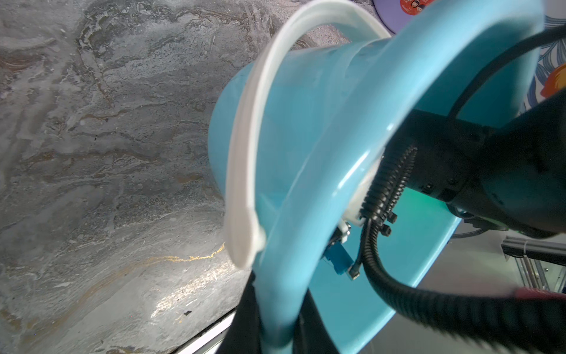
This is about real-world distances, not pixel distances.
<question>The spot at <96, 203> to the spot at <230, 50>, how far? Roughly is fine. Write numbers in words.</question>
<answer>Twenty-three centimetres.</answer>
<question>Checking: how far is the spot at <173, 32> from my camera right now? Roughly is fine. Write numbers in words.</question>
<answer>Twenty-four centimetres.</answer>
<question>Is the spot at <58, 164> farther from the camera than the spot at <211, 82>, or is it the other way around?</question>
<answer>The spot at <211, 82>.</answer>
<question>Estimate the real-world distance between the spot at <173, 32> and the spot at <118, 233>. Roughly is fine. Write numbers in words.</question>
<answer>Twenty-two centimetres.</answer>
<question>Give an estimate of the distance between the spot at <58, 164> and the spot at <211, 82>. Roughly is fine. Write numbers in words.</question>
<answer>Seventeen centimetres.</answer>
